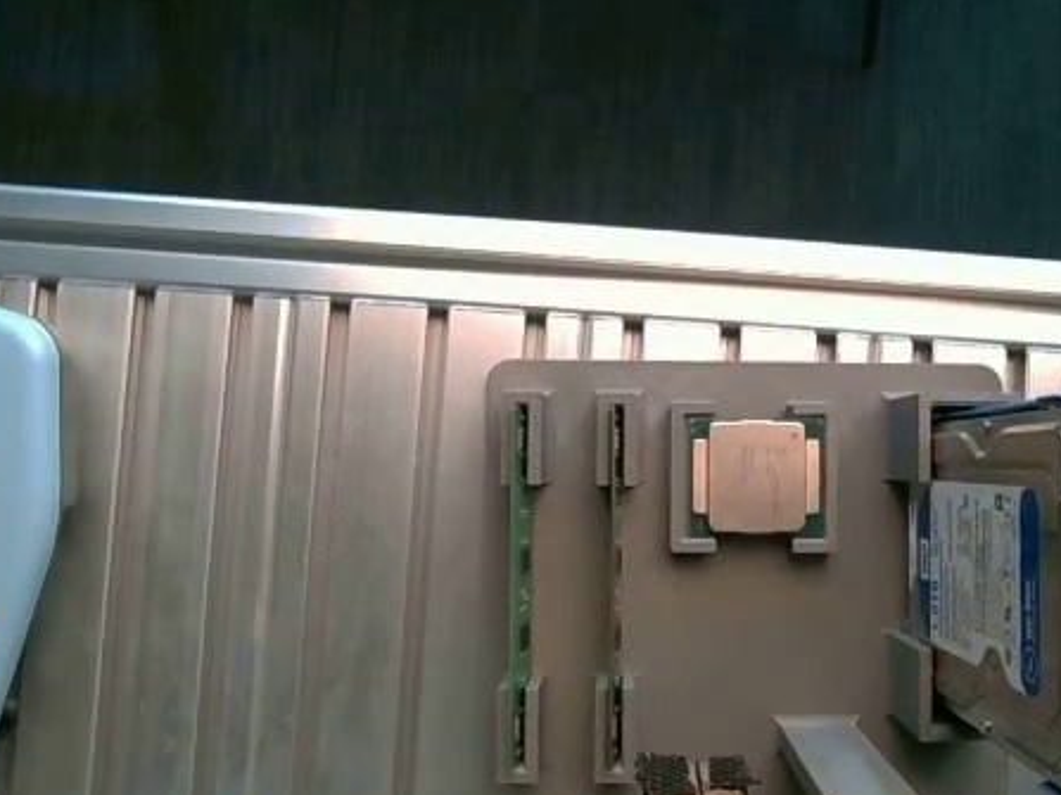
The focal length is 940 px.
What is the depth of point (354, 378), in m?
0.379
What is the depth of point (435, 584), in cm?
37.4
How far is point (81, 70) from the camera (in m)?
1.230
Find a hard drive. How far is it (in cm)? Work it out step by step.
Location: (1050, 613)
Edge pixels: (1046, 404), (1049, 779)
Span in pixels = √((1049 - 1046)² + (779 - 404)²) = 375 px
Actual span ≈ 10.2 cm
Depth = focal length · actual span / span in pixels = 940 · 10.2 / 375 = 25.6 cm
